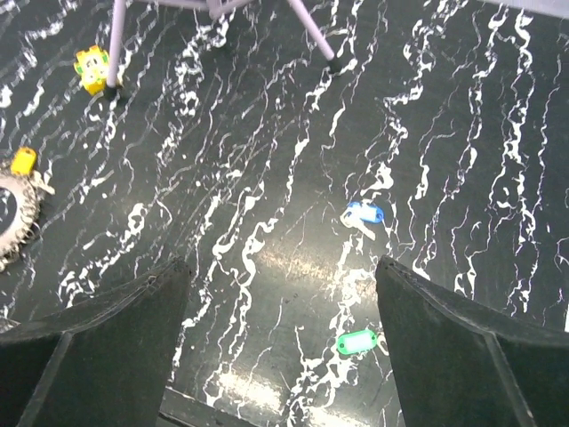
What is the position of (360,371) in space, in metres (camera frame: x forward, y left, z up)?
(0.416, -0.091, -0.185)

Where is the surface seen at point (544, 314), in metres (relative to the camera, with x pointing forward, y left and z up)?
(0.423, -0.319, -0.120)

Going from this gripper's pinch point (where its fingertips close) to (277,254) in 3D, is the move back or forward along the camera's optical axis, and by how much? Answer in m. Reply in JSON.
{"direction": "forward", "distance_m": 0.311}

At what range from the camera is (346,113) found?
0.515 m

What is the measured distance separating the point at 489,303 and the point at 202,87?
1.654 ft

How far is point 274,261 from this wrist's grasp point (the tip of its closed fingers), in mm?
311

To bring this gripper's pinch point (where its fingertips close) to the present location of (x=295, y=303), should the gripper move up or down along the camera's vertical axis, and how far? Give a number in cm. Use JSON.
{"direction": "down", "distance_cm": 9.0}

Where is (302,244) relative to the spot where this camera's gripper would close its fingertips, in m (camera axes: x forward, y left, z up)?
(0.313, -0.025, -0.016)

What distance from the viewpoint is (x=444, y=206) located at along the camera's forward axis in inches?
18.40

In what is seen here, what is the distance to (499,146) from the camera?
489mm

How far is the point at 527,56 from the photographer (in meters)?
0.528

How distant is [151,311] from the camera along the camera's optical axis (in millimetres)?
105

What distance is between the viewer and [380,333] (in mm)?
426

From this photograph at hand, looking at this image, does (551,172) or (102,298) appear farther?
(551,172)

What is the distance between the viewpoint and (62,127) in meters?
0.531

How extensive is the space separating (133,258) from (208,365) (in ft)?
0.566

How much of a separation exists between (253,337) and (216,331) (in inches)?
1.89

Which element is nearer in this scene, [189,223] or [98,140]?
[189,223]

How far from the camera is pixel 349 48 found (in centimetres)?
54.7

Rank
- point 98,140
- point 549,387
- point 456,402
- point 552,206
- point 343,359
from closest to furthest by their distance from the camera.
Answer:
point 549,387 < point 456,402 < point 343,359 < point 552,206 < point 98,140

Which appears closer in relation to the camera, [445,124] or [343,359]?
[343,359]

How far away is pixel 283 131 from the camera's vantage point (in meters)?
0.512

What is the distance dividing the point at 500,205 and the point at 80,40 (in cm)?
70.2

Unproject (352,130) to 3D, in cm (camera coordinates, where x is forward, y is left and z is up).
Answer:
(50.7, -9.8, 12.6)

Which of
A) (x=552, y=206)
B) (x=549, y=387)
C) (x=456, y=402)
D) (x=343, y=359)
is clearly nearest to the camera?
(x=549, y=387)

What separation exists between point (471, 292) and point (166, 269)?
42.4 centimetres

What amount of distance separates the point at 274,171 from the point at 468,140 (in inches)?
11.01
